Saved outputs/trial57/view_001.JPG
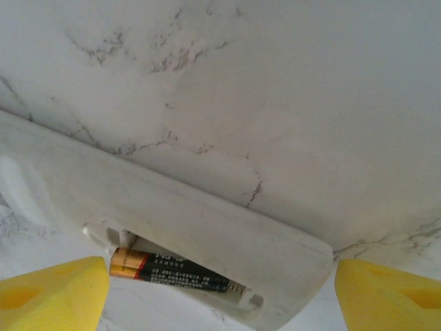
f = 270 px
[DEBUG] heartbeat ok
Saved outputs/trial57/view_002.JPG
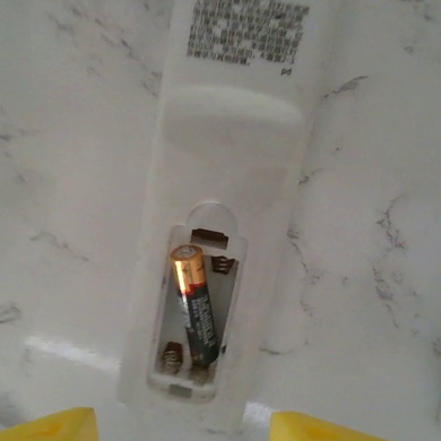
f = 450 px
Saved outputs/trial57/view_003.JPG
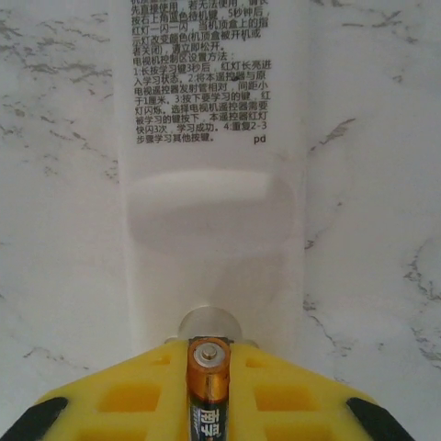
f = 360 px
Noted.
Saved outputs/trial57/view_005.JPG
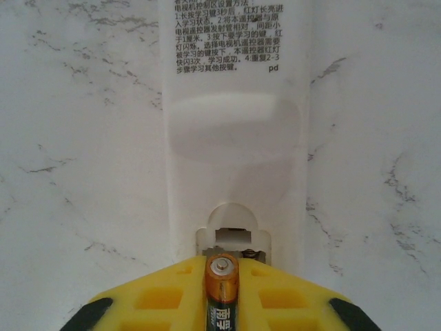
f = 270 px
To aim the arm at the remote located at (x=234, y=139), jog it 0.4 cm right and 4.4 cm up.
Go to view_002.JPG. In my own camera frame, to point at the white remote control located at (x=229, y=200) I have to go up.
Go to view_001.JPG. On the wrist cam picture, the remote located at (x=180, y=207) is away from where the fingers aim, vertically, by 2.3 cm up.
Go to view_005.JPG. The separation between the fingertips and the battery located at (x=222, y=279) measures 1.3 cm.
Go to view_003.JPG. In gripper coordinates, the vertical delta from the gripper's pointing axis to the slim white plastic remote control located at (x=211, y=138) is 5.4 cm up.
